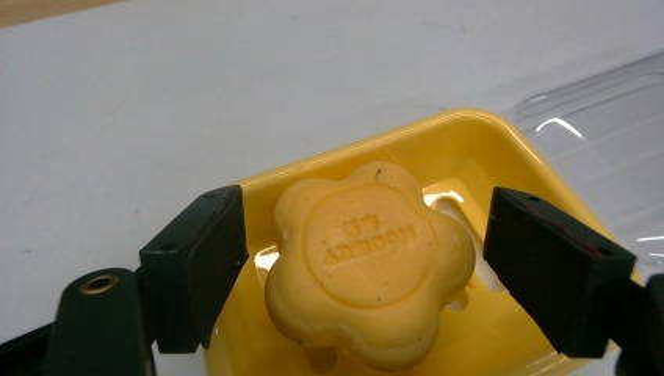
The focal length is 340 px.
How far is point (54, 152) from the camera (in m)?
0.173
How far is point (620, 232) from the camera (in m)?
0.146
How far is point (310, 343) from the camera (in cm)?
9.2
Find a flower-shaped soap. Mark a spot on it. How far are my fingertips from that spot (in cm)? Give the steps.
Where the fingertips would meet: pixel (361, 210), depth ≈ 11.4 cm
Flower-shaped soap: pixel (375, 265), depth ≈ 9.4 cm
Ahead = object depth − fingertip depth = 9.4 − 11.4 = -2.0 cm
Right of the fingertips ≈ 0.2 cm
Down from the fingertips ≈ 1.4 cm
Total distance = √(ahead² + right² + down²) = √((-2.0)² + 0.2² + 1.4²) = 2.4 cm
